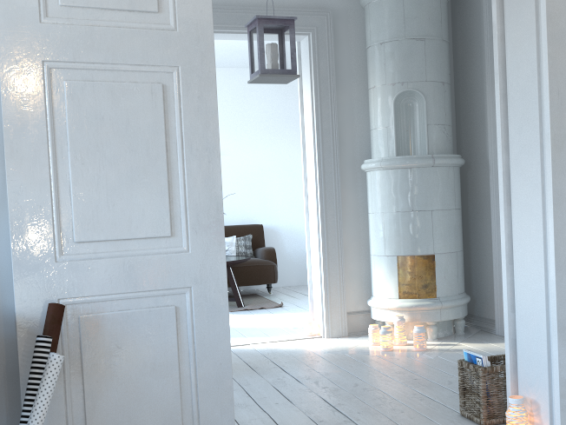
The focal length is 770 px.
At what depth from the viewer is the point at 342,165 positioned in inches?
235

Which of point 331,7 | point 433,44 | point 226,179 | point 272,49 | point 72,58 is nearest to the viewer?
point 72,58

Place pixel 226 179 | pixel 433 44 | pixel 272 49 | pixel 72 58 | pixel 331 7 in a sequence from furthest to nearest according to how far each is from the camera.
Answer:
pixel 226 179 > pixel 331 7 > pixel 433 44 > pixel 272 49 > pixel 72 58

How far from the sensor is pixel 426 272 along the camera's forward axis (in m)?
5.48

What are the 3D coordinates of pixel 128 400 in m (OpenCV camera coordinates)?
(-0.49, 0.60, 2.45)

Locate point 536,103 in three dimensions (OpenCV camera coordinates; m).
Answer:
(1.00, -0.43, 3.00)

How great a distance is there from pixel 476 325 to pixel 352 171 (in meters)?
1.55

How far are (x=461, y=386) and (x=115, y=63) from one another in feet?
7.08

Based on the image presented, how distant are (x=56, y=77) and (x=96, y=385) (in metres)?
0.95

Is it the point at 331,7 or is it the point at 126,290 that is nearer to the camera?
the point at 126,290

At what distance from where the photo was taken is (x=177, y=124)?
2.54 meters

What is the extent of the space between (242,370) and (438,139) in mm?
2184

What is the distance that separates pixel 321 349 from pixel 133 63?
3.35 meters

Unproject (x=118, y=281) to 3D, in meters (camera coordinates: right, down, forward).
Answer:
(-0.52, 0.22, 2.45)

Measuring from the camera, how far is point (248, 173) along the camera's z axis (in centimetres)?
985

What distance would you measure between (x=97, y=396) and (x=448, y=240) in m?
3.60

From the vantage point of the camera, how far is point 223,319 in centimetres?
258

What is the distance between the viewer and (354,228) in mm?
6000

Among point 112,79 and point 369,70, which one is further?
point 369,70

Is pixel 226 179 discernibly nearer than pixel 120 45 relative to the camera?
No

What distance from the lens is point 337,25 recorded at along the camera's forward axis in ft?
19.6

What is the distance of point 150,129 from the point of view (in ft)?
8.20

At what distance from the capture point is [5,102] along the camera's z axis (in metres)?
2.33
